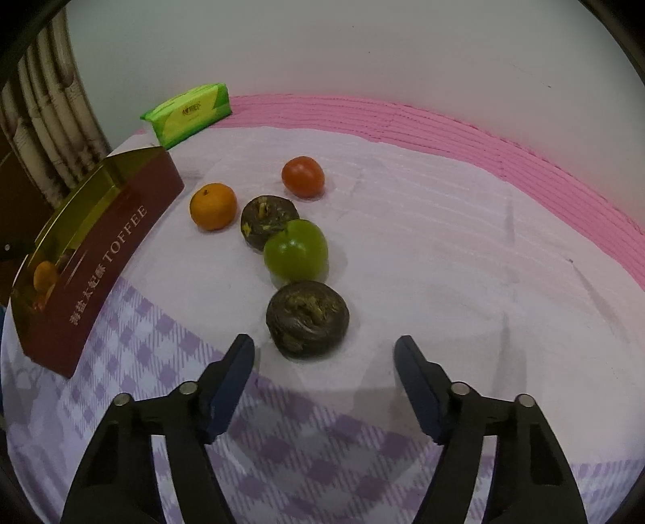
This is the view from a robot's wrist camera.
If a photographer sorted just the tomato located at (303, 177) and the dark wrinkled fruit located at (307, 317) into near and far layers, would the tomato located at (303, 177) go in the foreground or the background?
Answer:
the background
If the robot collected items in top-down order as shown in the photo, which of the dark wrinkled fruit located at (307, 317) or the tomato located at (303, 177) would be collected later?
Answer:
the dark wrinkled fruit
